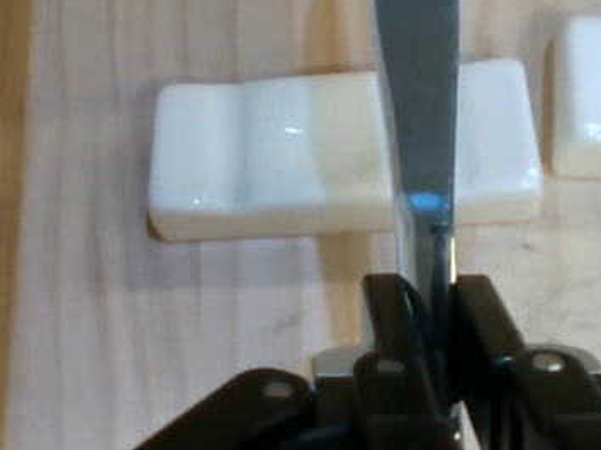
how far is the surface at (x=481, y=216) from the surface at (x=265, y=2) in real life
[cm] Estimated: 10 cm.
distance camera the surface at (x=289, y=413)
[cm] Looks like 13 cm.
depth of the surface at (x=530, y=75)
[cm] Roughly 30 cm from the viewpoint.
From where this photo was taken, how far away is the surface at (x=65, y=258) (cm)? Maybe 30 cm.
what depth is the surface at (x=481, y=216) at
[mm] Maybe 282 mm.
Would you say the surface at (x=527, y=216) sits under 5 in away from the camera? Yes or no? No
